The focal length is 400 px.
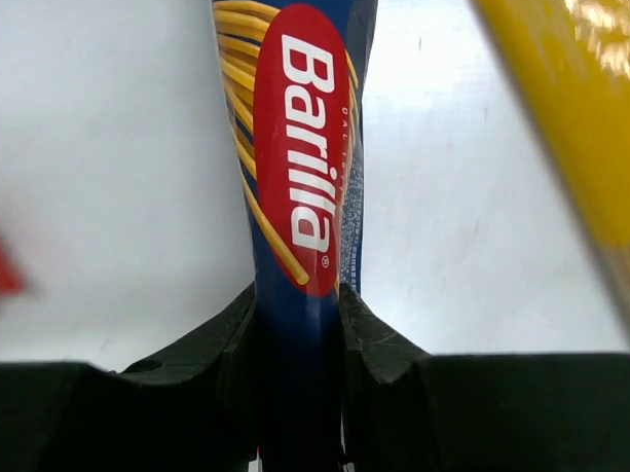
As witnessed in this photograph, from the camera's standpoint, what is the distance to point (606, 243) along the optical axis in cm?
18.9

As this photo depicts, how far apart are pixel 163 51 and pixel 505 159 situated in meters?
0.171

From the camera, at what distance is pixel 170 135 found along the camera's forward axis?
0.192 meters

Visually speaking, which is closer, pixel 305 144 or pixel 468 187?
pixel 305 144

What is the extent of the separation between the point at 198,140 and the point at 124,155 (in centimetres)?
3.6

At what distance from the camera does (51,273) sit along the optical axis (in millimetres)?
199

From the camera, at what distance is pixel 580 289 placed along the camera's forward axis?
0.681ft

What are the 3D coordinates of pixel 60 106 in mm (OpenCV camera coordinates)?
(-120, -61, 189)

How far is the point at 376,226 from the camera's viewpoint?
7.89 inches

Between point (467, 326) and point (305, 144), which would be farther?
point (467, 326)

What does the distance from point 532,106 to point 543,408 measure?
194 millimetres

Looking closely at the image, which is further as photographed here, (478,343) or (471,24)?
(478,343)

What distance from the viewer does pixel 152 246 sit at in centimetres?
19.8

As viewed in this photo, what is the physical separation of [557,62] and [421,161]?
0.228 ft

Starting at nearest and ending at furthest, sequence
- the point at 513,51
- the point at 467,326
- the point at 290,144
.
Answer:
the point at 290,144
the point at 513,51
the point at 467,326

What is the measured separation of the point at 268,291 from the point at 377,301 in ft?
0.367

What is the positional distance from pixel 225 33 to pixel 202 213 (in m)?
0.108

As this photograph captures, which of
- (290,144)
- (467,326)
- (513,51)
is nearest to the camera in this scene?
(290,144)

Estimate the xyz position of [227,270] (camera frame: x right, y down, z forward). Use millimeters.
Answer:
(-44, 18, 201)

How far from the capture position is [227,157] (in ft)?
0.638

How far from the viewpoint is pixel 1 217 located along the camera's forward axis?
0.639ft

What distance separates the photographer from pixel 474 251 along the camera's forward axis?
203 mm

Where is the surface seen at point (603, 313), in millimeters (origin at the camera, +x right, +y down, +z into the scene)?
(153, 41, 210)
